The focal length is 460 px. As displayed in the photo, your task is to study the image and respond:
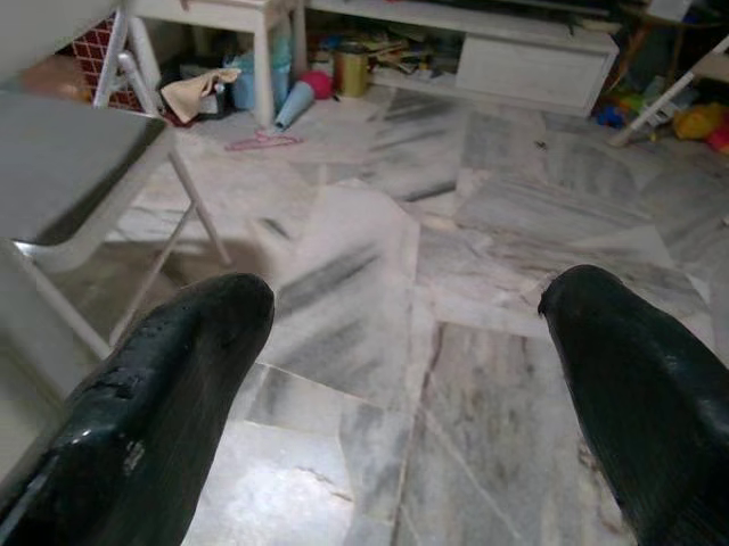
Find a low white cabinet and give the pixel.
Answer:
(537, 57)

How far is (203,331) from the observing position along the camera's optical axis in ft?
0.239

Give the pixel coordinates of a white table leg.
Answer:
(138,51)

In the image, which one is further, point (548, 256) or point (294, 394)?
point (548, 256)

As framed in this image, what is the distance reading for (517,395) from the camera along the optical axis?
37.06 inches

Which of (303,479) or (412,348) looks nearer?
(303,479)

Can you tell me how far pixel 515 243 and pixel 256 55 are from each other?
1.002 m

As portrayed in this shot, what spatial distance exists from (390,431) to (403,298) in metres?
0.334

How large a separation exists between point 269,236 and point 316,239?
0.404 ft

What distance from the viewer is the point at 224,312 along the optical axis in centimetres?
8.4

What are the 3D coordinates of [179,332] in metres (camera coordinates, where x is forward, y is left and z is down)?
(0.068, 0.027, 0.010)

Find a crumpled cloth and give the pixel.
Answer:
(198, 91)

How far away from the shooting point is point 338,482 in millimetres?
794

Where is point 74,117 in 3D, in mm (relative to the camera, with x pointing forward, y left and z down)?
(793, 497, -255)

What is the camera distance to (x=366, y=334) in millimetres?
1017

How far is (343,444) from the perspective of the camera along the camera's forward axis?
33.14 inches

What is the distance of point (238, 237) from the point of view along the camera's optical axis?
121.2cm

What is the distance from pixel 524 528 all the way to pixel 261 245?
2.760ft

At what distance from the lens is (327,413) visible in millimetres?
881
